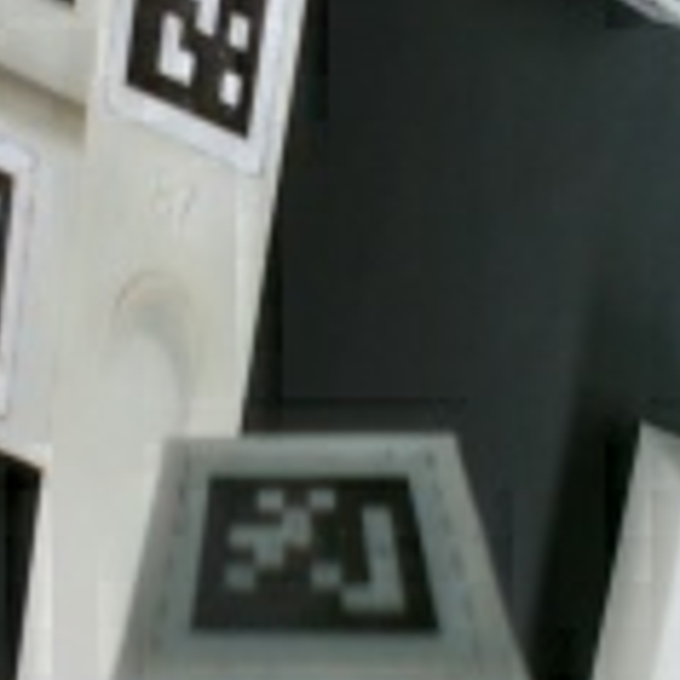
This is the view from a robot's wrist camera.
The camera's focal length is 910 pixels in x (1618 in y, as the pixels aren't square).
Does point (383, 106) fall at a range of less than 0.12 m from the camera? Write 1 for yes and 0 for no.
0
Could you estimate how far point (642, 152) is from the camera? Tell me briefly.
Estimated at 0.25 m.
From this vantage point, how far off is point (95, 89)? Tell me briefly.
It's 0.14 m away.
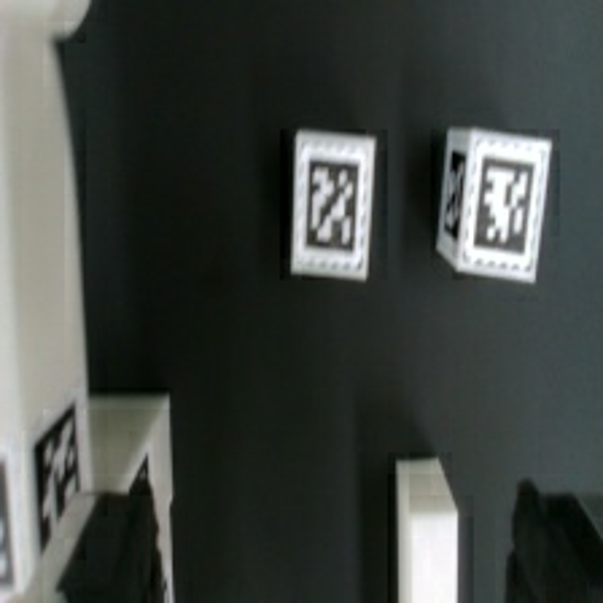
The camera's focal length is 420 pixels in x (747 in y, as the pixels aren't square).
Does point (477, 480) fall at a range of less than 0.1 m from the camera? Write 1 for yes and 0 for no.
0
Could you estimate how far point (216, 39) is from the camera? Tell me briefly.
Estimated at 0.19 m.
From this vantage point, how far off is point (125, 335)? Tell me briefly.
It's 0.21 m away.
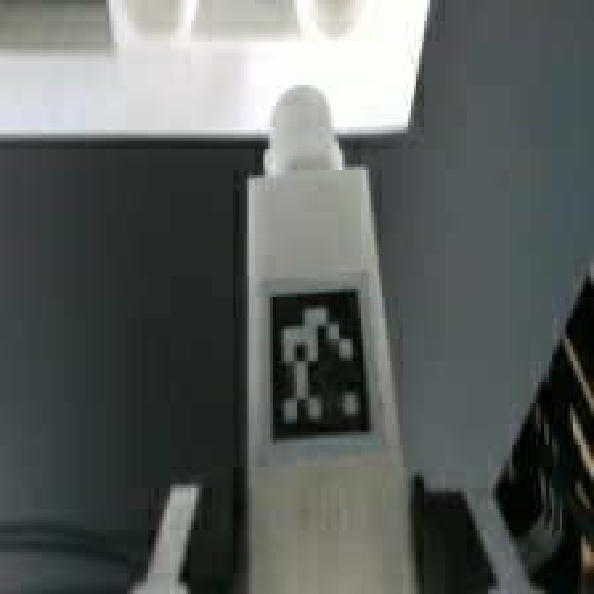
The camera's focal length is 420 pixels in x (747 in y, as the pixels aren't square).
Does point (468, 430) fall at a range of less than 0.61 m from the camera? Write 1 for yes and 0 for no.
1
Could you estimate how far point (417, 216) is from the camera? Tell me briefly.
Estimated at 0.24 m.
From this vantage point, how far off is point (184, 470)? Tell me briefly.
It's 0.31 m away.
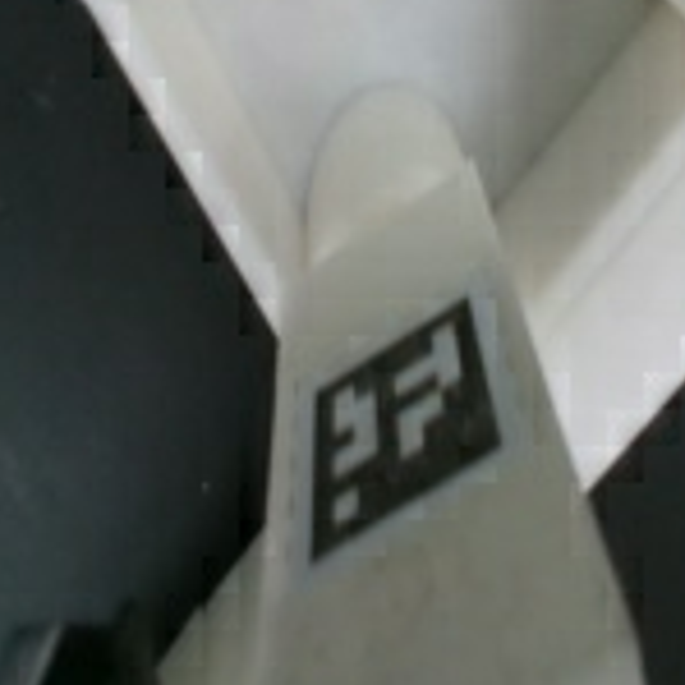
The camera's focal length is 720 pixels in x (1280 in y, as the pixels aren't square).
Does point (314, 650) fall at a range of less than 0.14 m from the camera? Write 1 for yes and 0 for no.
1
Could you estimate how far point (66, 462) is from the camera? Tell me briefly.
Estimated at 0.16 m.
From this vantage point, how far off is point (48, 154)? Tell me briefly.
It's 0.14 m away.
